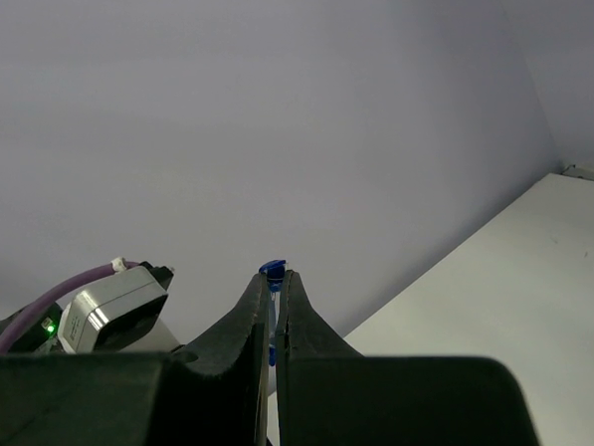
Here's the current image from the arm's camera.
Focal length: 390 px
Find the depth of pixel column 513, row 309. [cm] about 52.9 cm
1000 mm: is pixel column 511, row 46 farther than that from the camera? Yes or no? no
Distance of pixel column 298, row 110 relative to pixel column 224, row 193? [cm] about 16.7 cm
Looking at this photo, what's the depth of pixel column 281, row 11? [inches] about 21.5 in
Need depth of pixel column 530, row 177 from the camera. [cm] about 72.8 cm
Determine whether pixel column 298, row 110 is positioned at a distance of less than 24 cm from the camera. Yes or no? no
